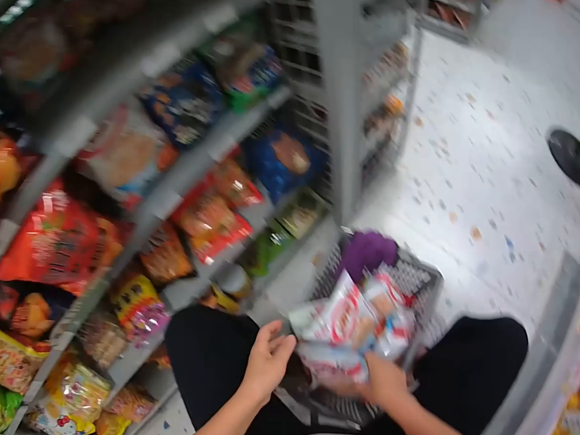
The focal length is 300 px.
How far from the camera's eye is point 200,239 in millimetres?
657

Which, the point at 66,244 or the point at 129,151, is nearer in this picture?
the point at 66,244

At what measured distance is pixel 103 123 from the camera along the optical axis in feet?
1.271

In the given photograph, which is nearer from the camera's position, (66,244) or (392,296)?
(66,244)

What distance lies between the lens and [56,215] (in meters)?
0.297

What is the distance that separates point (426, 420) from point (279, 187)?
1.857ft

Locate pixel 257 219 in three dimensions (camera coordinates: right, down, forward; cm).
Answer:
(-7.7, 0.3, 71.1)

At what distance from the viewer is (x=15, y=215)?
0.262m

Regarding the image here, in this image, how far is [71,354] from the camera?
50.3 cm

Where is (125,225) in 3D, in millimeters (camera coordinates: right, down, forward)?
(-293, 10, 482)

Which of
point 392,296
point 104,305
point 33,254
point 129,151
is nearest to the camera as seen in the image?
point 33,254

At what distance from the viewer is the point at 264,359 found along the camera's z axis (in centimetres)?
40.5

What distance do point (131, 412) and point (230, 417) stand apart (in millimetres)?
586

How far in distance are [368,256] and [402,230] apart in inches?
12.07

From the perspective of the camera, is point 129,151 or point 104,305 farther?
point 104,305

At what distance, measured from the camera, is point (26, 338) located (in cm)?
33.7

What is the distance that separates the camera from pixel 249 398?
0.360 m

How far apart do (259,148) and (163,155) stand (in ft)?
0.769

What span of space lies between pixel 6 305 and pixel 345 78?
0.676 meters

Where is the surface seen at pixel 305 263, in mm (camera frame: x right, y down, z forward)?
(53, 159, 1031)

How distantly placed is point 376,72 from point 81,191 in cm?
62.7

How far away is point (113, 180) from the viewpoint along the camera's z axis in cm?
44.3

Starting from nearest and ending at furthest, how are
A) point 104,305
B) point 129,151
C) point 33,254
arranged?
point 33,254 < point 129,151 < point 104,305
